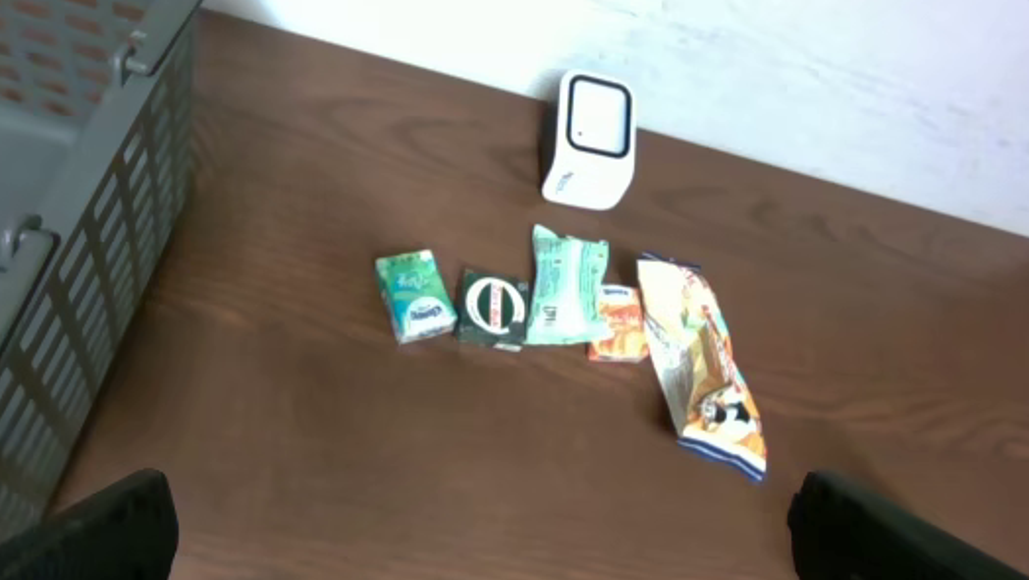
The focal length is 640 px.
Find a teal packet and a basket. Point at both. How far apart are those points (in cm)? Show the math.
Teal packet: at (409, 282), depth ≈ 55.6 cm
Basket: at (22, 34), depth ≈ 47.3 cm
Offset across the image ≈ 33.8 cm
Depth offset = 55.6 − 47.3 = 8.3 cm
Distance = √(offset across the image² + depth offset²) = √(33.8² + 8.3²) = 34.8 cm
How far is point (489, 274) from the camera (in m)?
0.59
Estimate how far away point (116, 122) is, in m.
0.28
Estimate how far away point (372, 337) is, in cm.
55.3
